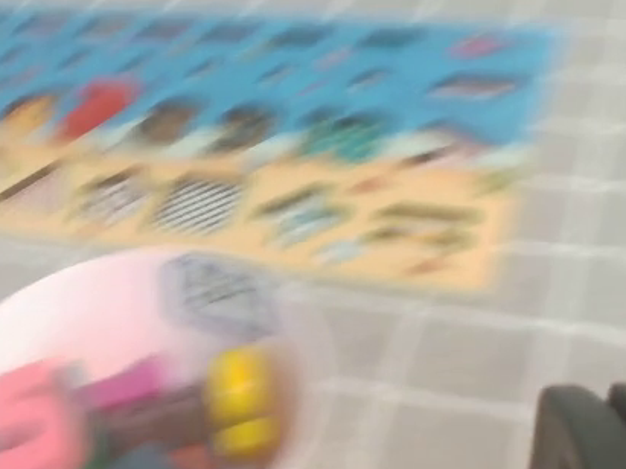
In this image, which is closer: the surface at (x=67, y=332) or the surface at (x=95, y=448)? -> the surface at (x=95, y=448)
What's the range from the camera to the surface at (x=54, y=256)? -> 14.8 inches
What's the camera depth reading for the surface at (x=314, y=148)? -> 16.2 inches
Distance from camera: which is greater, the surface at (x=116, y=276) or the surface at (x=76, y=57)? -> the surface at (x=76, y=57)
